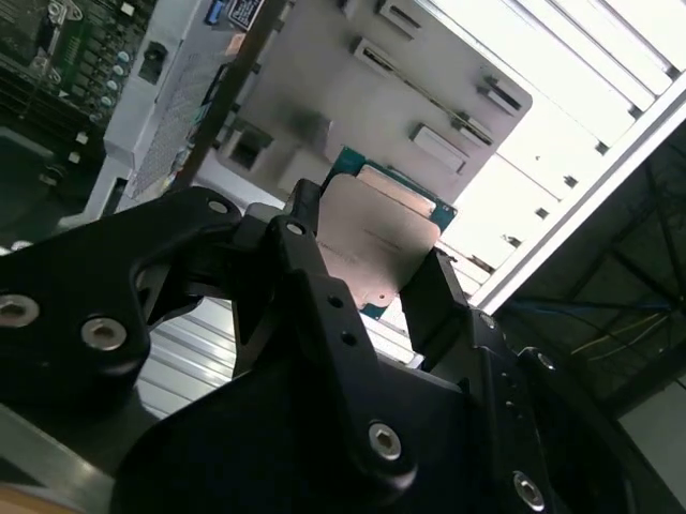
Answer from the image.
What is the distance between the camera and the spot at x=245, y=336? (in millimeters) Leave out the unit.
100
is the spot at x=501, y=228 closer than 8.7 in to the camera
no
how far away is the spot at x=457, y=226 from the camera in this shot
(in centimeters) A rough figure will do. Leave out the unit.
43
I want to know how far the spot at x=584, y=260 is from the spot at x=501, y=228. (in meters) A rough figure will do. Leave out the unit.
1.06
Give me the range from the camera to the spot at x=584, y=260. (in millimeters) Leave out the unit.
1312
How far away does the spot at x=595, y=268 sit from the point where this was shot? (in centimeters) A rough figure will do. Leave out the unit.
132
